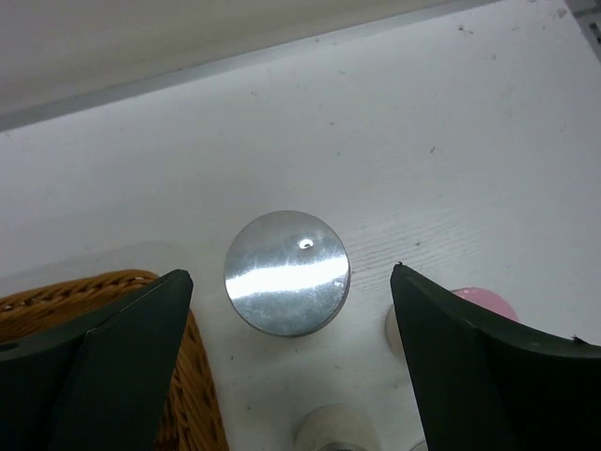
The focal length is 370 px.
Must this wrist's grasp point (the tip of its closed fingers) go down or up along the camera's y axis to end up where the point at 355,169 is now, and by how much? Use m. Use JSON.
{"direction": "up", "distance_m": 0.073}

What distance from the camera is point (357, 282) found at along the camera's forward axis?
31.2cm

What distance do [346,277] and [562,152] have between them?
0.290 m

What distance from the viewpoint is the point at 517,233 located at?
0.316 meters

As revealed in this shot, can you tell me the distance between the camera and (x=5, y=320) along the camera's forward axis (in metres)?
0.260

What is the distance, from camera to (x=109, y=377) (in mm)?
87

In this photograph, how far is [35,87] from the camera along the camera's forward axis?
0.364m

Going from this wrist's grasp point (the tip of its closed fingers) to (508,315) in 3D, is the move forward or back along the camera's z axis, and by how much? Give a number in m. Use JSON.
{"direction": "forward", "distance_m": 0.048}

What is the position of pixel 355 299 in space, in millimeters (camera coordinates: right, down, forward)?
(44, 59, 308)

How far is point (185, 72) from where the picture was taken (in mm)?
373

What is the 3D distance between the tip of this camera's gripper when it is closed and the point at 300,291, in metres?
0.019

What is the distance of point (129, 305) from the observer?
102mm

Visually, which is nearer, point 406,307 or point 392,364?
point 406,307

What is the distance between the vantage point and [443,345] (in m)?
0.095

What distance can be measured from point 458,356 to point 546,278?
0.903ft

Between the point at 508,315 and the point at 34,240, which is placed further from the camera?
the point at 34,240

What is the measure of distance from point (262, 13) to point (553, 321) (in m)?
0.374

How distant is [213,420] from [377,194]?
0.223 metres

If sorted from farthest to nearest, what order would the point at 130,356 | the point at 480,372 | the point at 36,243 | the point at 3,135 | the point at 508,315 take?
the point at 3,135
the point at 36,243
the point at 508,315
the point at 130,356
the point at 480,372

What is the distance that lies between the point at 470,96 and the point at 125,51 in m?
0.333

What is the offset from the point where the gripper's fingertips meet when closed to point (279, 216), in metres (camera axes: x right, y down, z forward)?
(-0.006, -0.025, 0.027)

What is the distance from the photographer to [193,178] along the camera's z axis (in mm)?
343

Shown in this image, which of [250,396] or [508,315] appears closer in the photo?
[508,315]

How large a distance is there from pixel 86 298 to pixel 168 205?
0.361ft

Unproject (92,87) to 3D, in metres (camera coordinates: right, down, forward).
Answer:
(-0.215, -0.145, 0.375)

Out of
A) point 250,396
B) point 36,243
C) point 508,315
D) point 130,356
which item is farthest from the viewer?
point 36,243

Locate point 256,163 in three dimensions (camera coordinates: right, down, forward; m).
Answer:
(-0.042, -0.060, 0.344)
